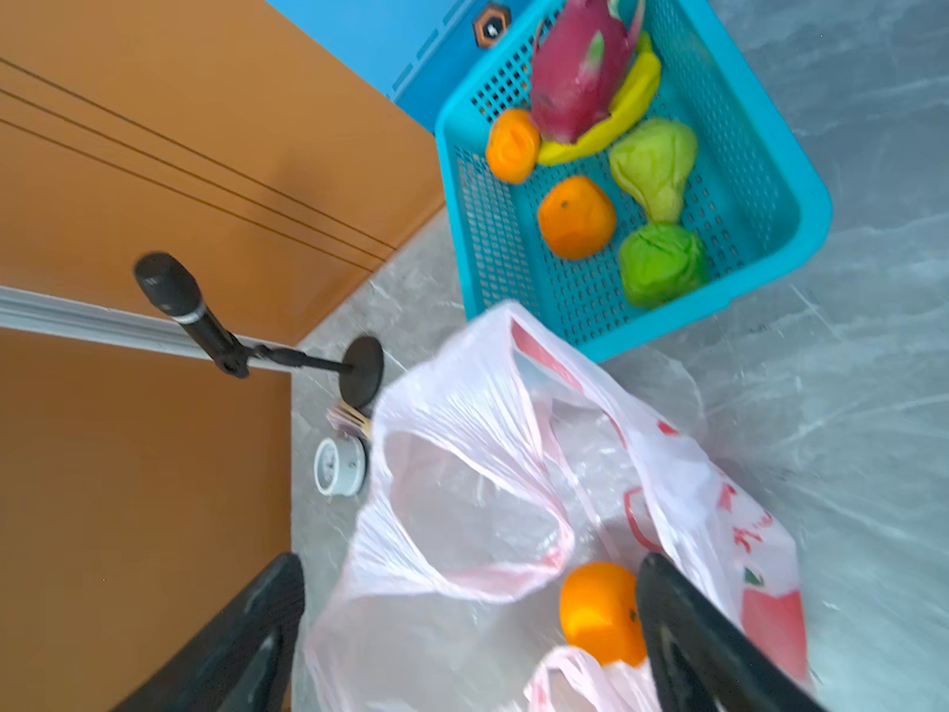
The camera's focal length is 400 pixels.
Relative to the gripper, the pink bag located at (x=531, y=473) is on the right.
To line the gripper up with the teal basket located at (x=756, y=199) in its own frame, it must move 5 centimetres up.
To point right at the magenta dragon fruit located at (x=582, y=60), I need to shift 10 centimetres to the right and 14 centimetres up.
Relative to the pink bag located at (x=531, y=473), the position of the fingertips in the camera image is lower.
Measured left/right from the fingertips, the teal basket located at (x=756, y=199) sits 21 centimetres to the right.
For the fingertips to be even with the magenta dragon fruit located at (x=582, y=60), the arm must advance 35 centimetres.
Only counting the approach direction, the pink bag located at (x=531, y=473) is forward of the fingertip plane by 12 centimetres.
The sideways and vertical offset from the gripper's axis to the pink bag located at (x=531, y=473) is 4 centimetres to the right and 9 centimetres down.
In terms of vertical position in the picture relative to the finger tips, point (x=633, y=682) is further down.
